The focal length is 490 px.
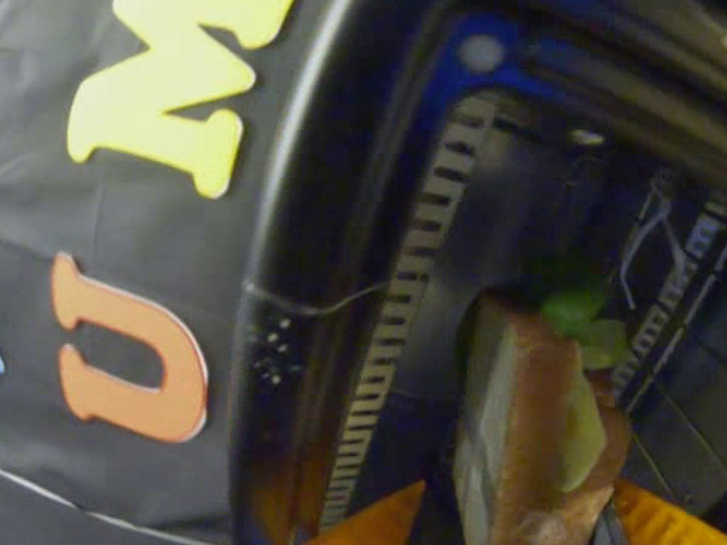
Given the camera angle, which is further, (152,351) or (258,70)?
(152,351)

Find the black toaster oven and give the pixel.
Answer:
[464, 15]

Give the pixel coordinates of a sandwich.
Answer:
(532, 452)

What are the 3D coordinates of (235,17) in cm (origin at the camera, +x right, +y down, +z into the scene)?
(-18.0, -34.9, 51.3)

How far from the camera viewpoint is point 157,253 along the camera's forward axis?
61.9cm

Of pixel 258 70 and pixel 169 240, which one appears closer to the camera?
pixel 258 70

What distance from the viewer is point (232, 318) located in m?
0.620

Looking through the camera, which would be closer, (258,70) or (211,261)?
(258,70)

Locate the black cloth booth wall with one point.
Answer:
[27,243]

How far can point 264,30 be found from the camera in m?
0.511

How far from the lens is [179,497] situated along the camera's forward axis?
75.0 cm

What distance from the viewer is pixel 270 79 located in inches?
20.74

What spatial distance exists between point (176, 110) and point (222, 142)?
88 mm

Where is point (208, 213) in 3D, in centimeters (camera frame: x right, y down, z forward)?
(-19.5, -8.4, 58.8)

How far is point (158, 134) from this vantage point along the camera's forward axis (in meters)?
0.576

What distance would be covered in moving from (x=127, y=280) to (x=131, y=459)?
37.1cm

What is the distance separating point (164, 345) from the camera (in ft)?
2.154

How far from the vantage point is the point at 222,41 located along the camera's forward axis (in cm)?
52.5

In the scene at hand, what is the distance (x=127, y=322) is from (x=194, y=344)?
121 mm

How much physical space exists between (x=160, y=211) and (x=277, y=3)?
12.57 inches
